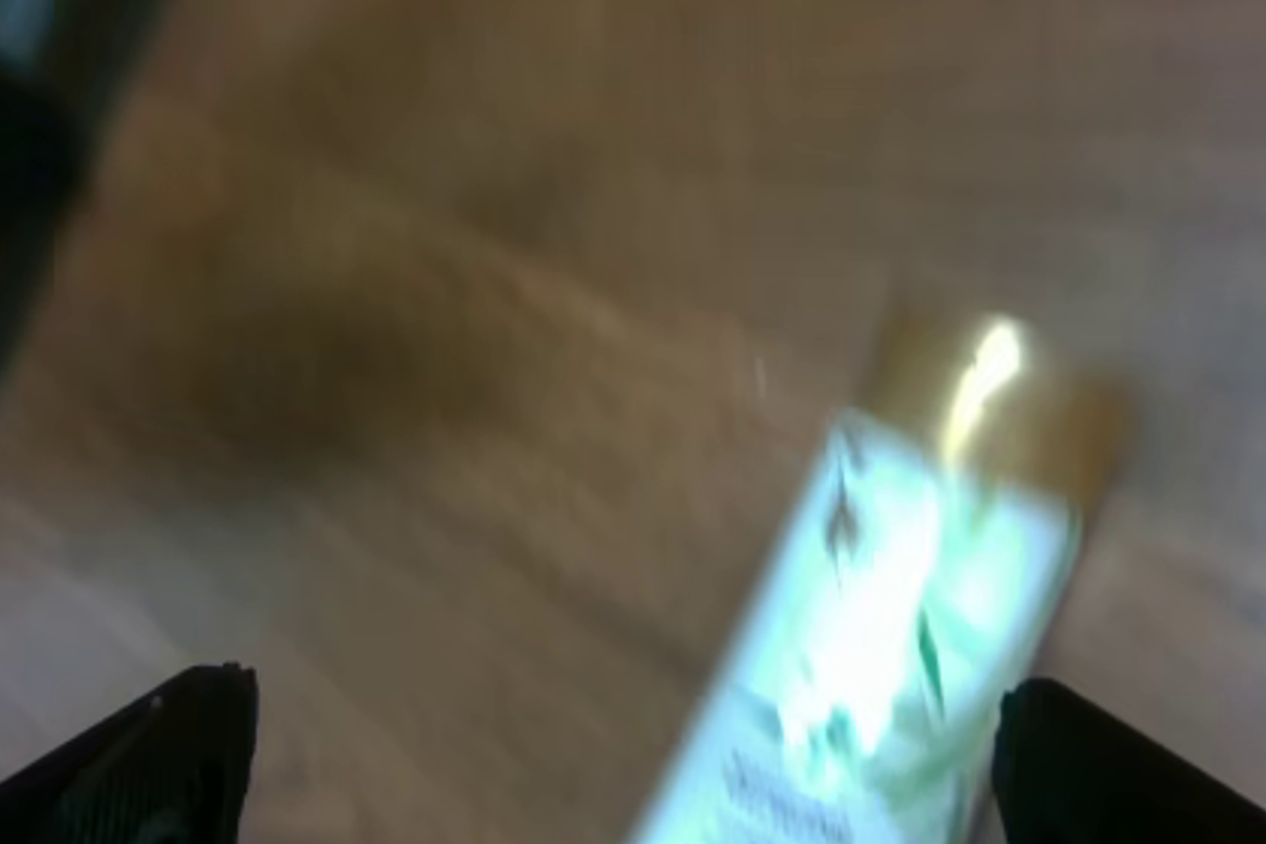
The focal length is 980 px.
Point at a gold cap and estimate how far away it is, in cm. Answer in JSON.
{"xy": [1011, 417], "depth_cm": 21.2}
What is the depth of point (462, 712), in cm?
26.4
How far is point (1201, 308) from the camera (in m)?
0.20
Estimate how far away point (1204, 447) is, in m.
0.19
